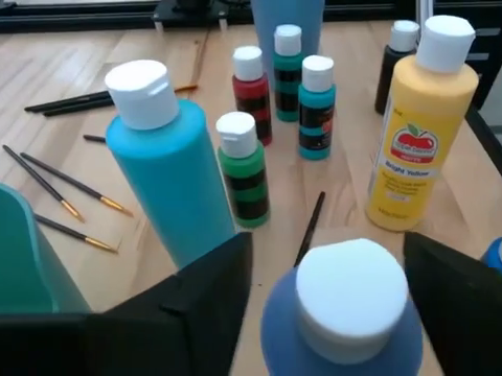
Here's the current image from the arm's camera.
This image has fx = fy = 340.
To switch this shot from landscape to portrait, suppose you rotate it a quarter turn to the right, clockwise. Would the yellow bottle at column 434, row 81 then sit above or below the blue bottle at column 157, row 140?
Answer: Below
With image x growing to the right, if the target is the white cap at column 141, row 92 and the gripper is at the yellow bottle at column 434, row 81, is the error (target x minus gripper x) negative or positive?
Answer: Negative
